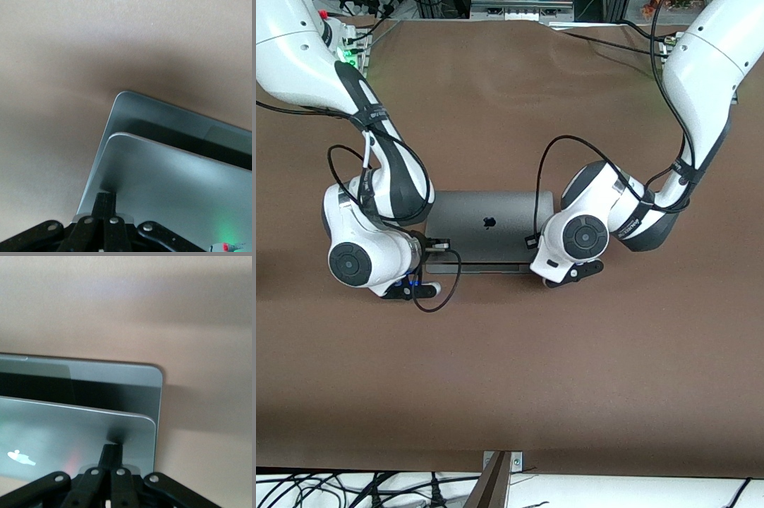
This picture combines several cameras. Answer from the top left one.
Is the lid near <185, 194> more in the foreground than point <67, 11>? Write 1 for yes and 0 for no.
0
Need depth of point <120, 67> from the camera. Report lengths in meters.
0.158 m.
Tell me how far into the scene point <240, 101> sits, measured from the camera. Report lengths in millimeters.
170 mm.
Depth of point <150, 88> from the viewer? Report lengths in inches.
6.5 in.
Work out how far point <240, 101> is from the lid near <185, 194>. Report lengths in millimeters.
90 mm.
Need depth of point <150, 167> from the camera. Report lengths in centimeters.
15.6 cm.
